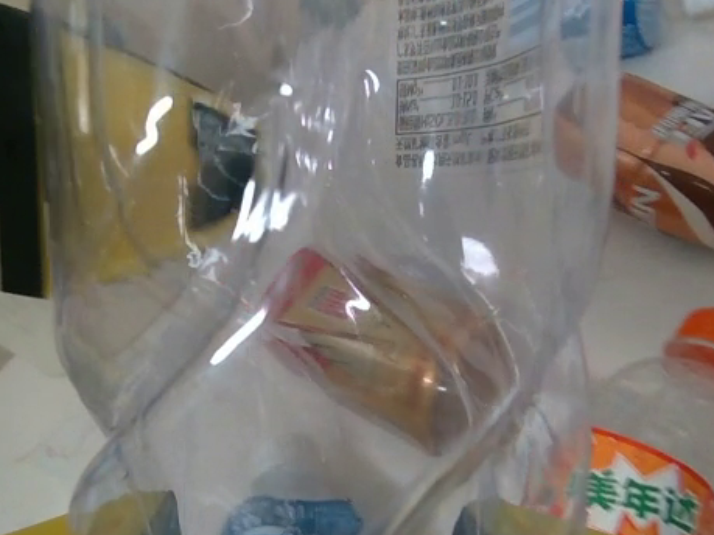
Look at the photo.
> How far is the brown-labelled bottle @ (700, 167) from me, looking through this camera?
27.4 centimetres
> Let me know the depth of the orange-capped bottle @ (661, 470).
19.2 centimetres
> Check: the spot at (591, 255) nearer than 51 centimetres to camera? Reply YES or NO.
YES
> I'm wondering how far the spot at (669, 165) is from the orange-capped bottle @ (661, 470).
14.6 centimetres
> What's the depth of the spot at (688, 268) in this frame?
30.1 centimetres
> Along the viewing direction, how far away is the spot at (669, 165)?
28.1 centimetres
